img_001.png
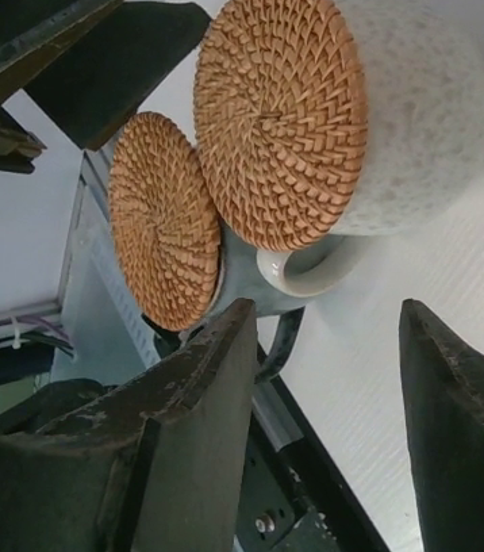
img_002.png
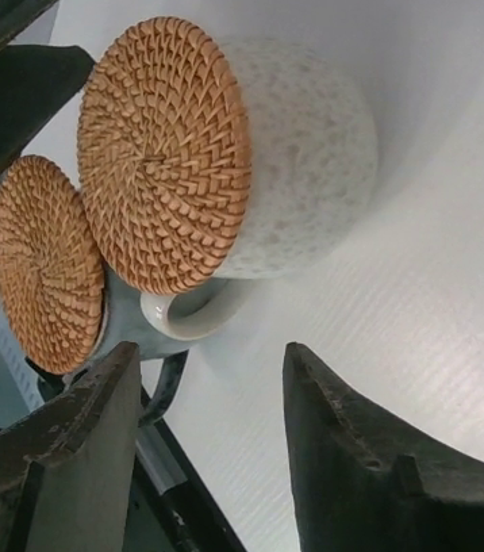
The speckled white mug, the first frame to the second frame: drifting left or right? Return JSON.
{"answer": "left"}

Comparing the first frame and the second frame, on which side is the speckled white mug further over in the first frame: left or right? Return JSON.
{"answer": "right"}

